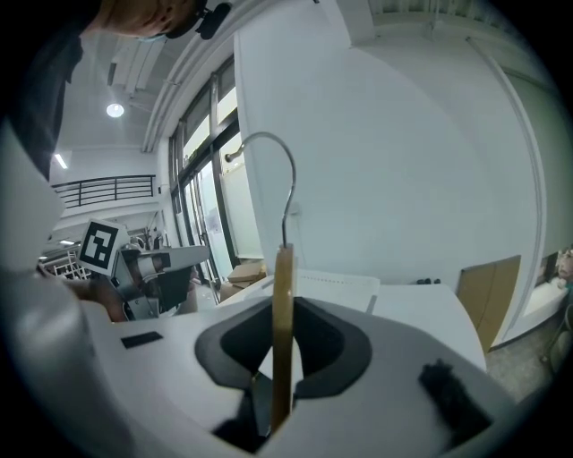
Prompt: Find the depth of pixel (327,203). Use cm. Number only.
Response: 83.8

Prompt: How far off is pixel (377,141) from pixel (251,284) in cm? Number only.
Response: 130.7

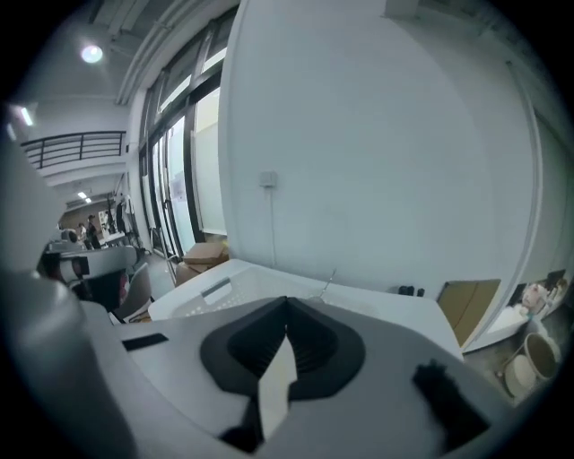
Prompt: Find the depth of pixel (171,195). Use cm. Number only.
Response: 170.2

Prompt: How far off is pixel (227,168) from pixel (382,169) in cm? Number only.
Response: 87.1

